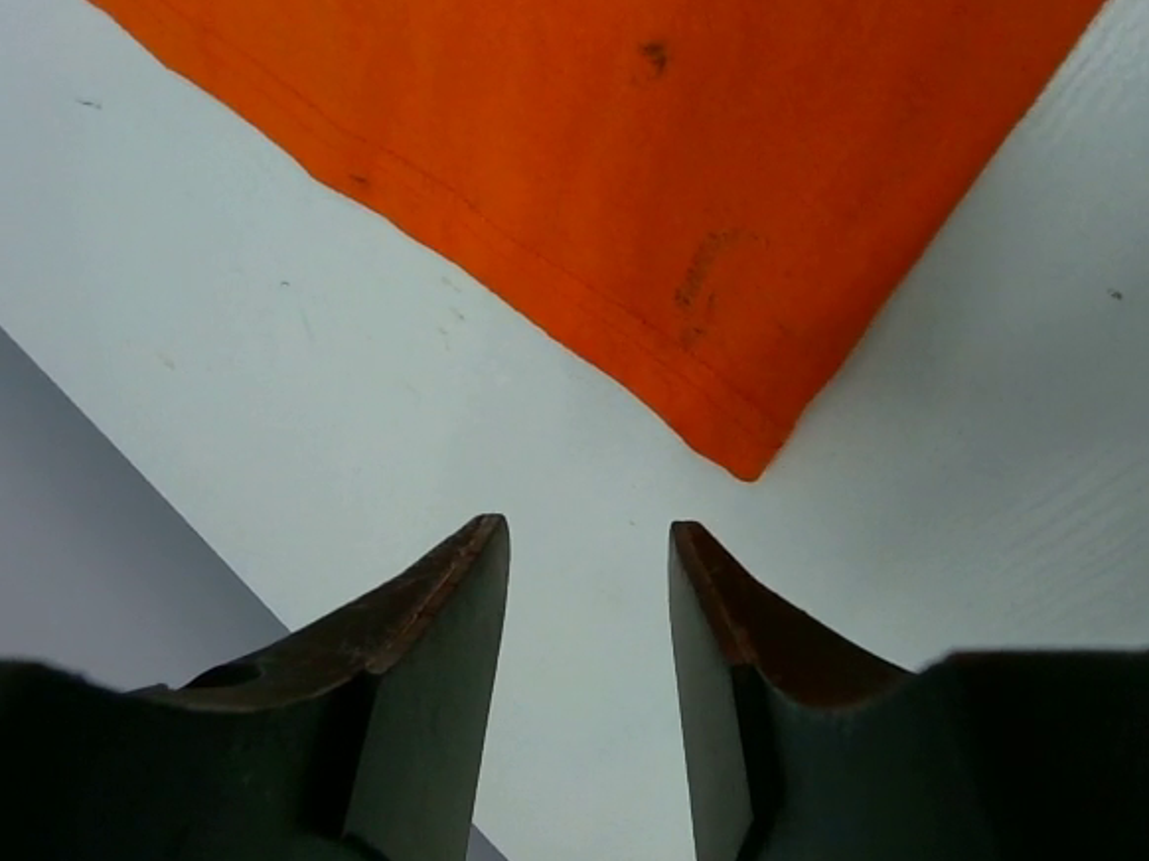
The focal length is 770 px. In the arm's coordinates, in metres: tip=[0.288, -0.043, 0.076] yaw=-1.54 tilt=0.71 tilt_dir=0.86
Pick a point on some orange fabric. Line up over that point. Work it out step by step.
Orange fabric: at (695, 162)
Where the gripper would land: (719, 434)
Gap right in the image ≈ -0.008 m
Gap up in the image ≈ 0.064 m
Image right, in the arm's axes = (cos(yaw), sin(yaw)) = (cos(-1.54), sin(-1.54)) = (0.031, -1.000)
Image up, in the arm's axes = (-sin(yaw), cos(yaw)) = (1.000, 0.031)
Move = gap right * image right + gap up * image up = -0.008 * (0.031, -1.000) + 0.064 * (1.000, 0.031) = (0.064, 0.010) m
New position = tip + move = (0.288, -0.043) + (0.064, 0.010) = (0.352, -0.033) m
Length of the move = sqrt(0.064^2 + 0.010^2) = 0.065 m
Lined up to begin with (within 0.02 m)? 0.065 >= 0.02, so no
